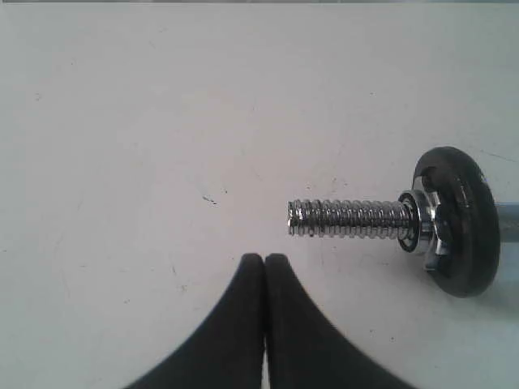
the disc located at <458, 219> forward separation from fingertips along the gripper's pointing direction:
10.1 cm
lateral move to align with the disc located at <458, 219>:
right: 11.0 cm
